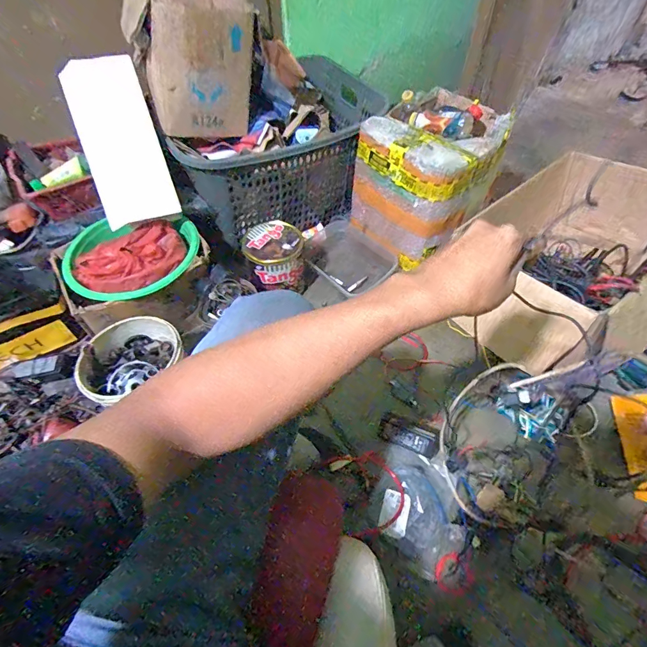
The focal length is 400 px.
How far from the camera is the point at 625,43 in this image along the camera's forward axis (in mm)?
1817

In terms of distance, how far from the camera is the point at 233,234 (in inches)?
38.23

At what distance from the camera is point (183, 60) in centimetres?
77.4

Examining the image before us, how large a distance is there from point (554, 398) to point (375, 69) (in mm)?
1133

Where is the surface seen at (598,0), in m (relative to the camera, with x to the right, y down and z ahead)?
(1.104, -1.299, 1.592)

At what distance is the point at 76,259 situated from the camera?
0.781 meters

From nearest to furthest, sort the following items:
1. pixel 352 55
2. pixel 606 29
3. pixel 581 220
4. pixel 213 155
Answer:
pixel 213 155 → pixel 581 220 → pixel 352 55 → pixel 606 29

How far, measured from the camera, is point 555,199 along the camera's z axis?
1081 mm

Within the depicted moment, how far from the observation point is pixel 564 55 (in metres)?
1.727

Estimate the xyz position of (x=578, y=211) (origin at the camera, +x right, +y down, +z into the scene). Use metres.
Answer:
(0.682, -0.299, 1.057)

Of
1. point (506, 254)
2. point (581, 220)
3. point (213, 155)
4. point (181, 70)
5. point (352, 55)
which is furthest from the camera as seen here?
point (352, 55)

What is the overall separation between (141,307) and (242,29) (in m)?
0.574

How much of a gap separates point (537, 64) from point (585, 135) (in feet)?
1.104

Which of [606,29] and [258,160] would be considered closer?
[258,160]

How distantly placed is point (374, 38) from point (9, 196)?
3.576 feet

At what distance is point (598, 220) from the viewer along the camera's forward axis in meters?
1.037

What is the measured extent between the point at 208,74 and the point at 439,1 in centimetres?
84.9

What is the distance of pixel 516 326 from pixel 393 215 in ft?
1.238

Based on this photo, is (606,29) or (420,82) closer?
(420,82)

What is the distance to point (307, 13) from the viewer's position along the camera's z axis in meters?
1.099

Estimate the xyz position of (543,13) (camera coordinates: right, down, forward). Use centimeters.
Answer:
(71.1, -100.4, 128.2)

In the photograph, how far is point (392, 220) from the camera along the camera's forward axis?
3.137 ft

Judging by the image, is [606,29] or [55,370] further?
[606,29]
